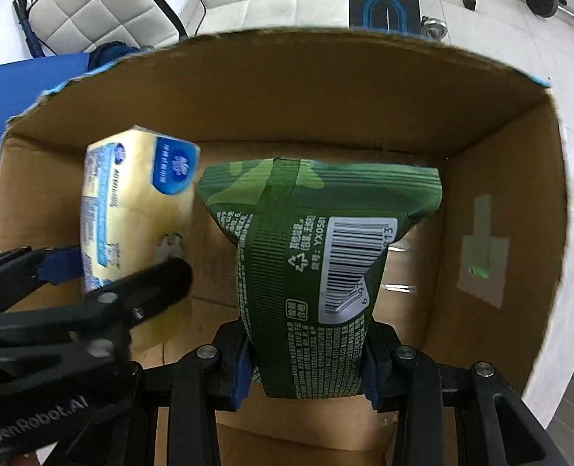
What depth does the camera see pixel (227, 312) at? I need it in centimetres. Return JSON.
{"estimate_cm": 19}
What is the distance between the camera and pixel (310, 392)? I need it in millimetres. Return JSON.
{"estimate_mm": 95}
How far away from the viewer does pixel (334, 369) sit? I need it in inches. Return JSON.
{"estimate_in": 3}
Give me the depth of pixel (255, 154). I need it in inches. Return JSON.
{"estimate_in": 7}
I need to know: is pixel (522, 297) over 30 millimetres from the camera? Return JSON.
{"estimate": true}
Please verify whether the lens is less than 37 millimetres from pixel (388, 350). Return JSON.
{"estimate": false}
